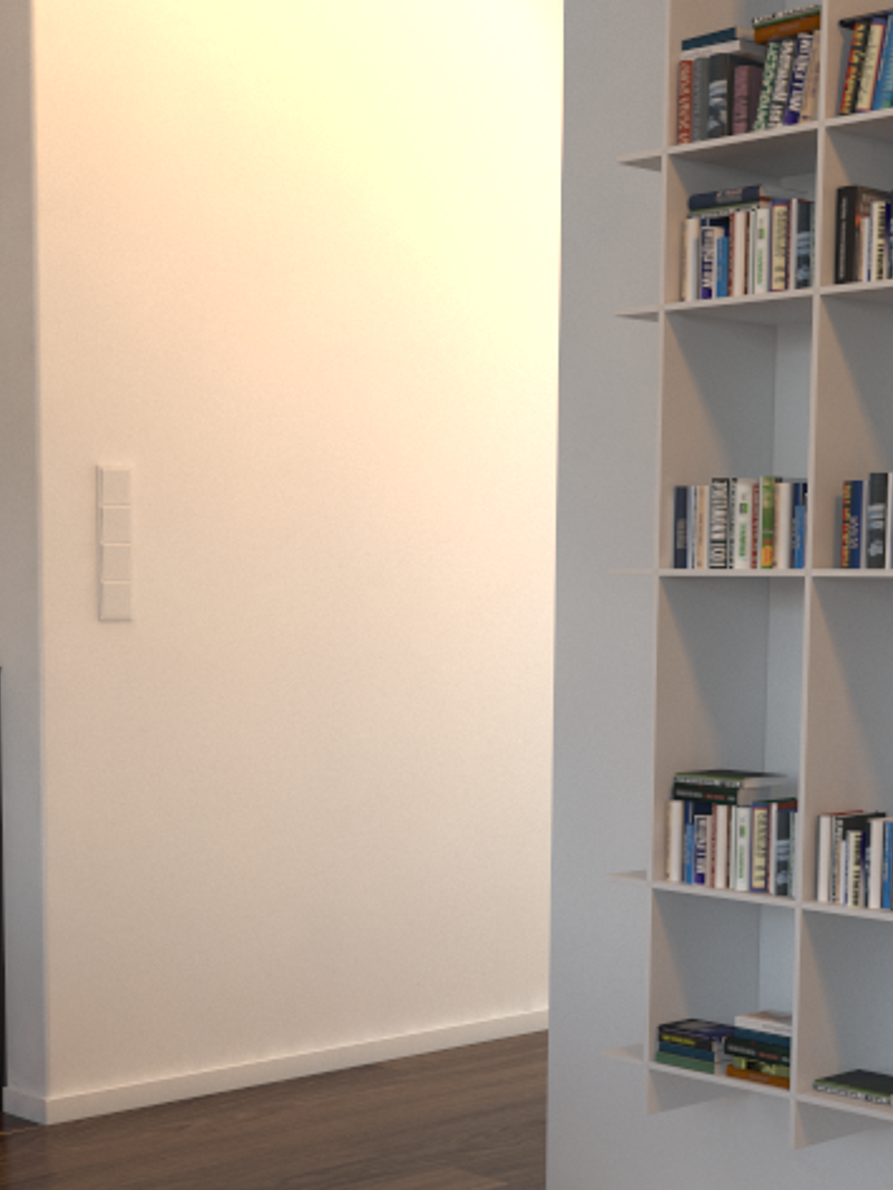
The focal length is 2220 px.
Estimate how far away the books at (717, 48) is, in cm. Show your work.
Opposite edges: (681, 46), (764, 50)
Real size ≈ 10.2 cm
Apparent size = √((764 − 681)² + (50 − 46)²) = 83 px
Depth = focal length × real size / apparent size = 2220 × 10.2 / 83 = 272.8 cm
